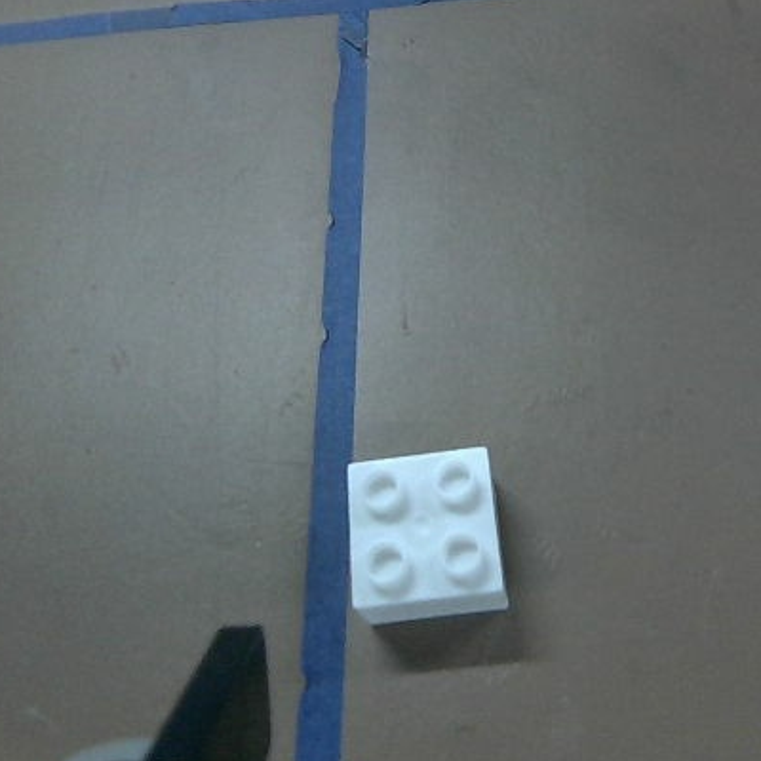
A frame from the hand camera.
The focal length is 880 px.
Q1. How wide do my fingers need to spread to hold the block located at <425, 537> in cm?
A1. Something like 3.2 cm.

